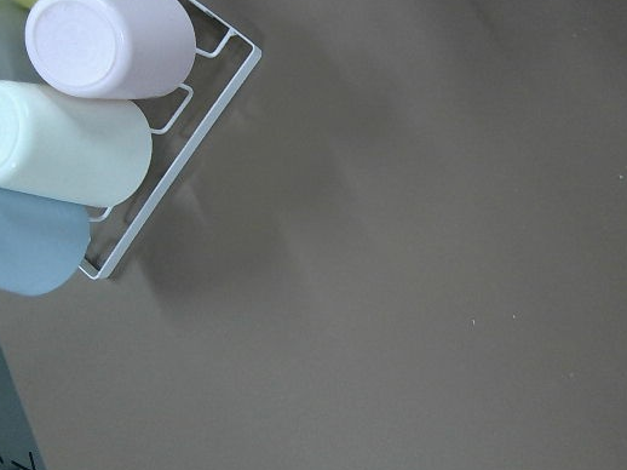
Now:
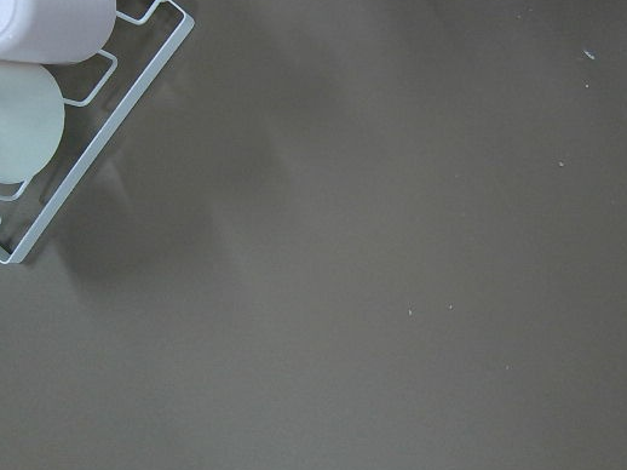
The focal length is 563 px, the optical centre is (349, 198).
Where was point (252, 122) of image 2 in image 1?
[317, 145]
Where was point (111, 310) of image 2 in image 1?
[191, 322]
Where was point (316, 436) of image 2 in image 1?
[384, 442]
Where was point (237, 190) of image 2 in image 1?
[305, 209]
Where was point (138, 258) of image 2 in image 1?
[214, 273]
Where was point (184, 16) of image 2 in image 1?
[253, 48]
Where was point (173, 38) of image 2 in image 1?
[244, 68]
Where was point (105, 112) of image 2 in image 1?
[183, 138]
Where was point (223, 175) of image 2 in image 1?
[291, 194]
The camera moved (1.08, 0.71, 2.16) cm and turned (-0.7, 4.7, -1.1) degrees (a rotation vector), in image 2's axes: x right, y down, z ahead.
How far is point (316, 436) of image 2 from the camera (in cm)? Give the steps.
In image 1: (384, 442)
Lens distortion: small
Corrected for the turn = (384, 442) rotated by (0.7, -4.7, 1.1) degrees = (333, 434)
Parallax in x = 333 - 316 = 17 px
Pixels from centre = 333 - 349 = -16 px
Depth = (focal length * move right - pixels from centre * move ahead) / parallax = (563 * 1.08 - (-16) * 2.16) / 17 = (608.04 - (-34.56)) / 17 = 642.6 / 17 = 37.8 cm
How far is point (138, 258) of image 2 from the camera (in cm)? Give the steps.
In image 1: (214, 273)
Lens distortion: small
Corrected for the turn = (214, 273) rotated by (0.7, -4.7, 1.1) degrees = (163, 265)
Parallax in x = 163 - 138 = 25 px
Pixels from centre = 163 - 349 = -186 px
Depth = (focal length * move right - pixels from centre * move ahead) / parallax = (563 * 1.08 - (-186) * 2.16) / 25 = (608.04 - (-401.76)) / 25 = 1009.8 / 25 = 40.4 cm
